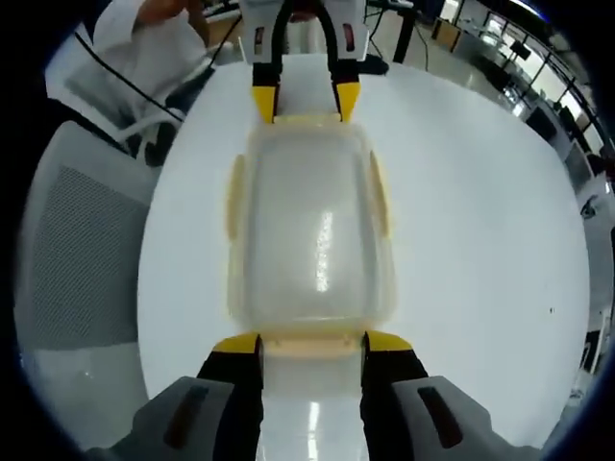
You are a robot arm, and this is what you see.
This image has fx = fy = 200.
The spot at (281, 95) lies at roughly 0.23 m from the camera.
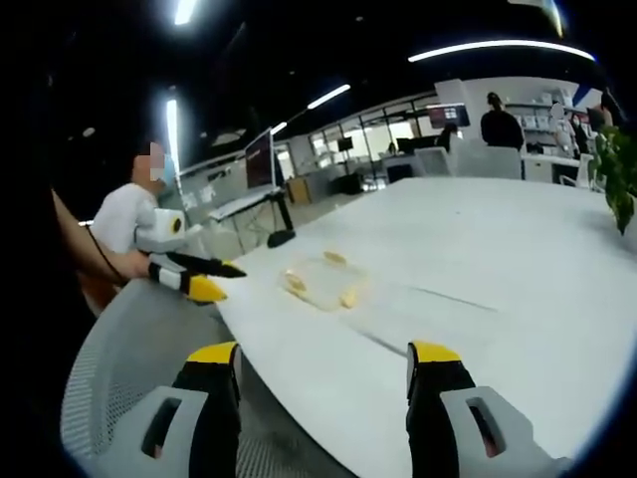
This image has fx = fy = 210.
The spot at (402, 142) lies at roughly 4.07 m from the camera.
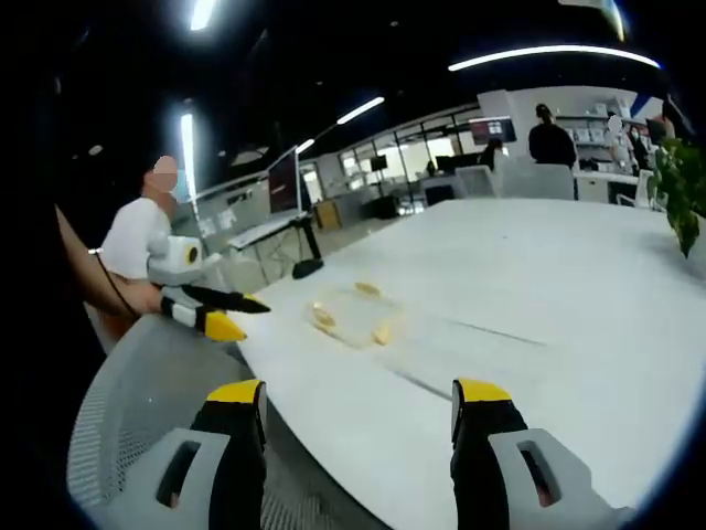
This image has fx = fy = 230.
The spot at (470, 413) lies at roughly 0.07 m from the camera.
